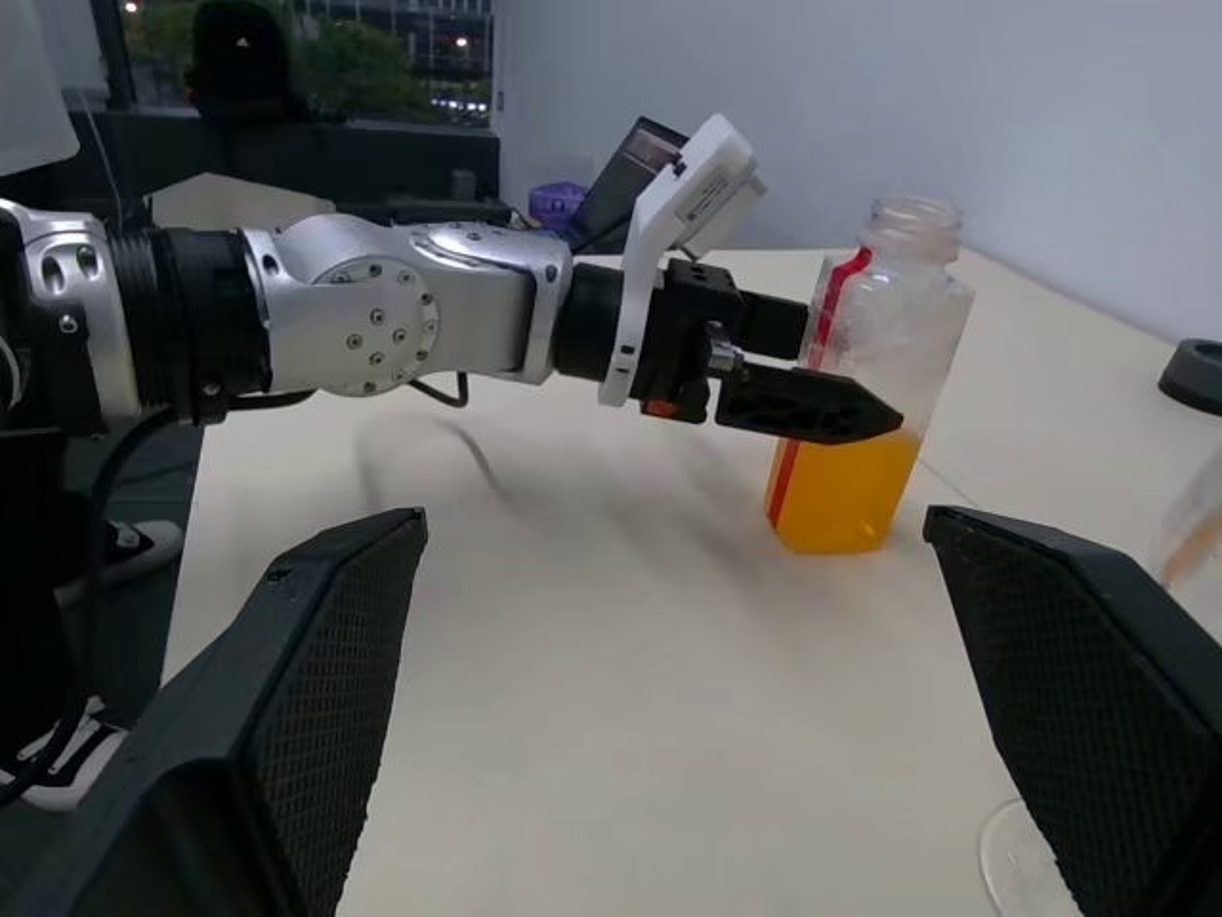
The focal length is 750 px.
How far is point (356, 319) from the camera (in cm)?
26.7
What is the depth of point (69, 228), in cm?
23.3
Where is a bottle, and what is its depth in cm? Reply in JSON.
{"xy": [888, 310], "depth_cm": 28.4}
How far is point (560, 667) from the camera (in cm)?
27.9
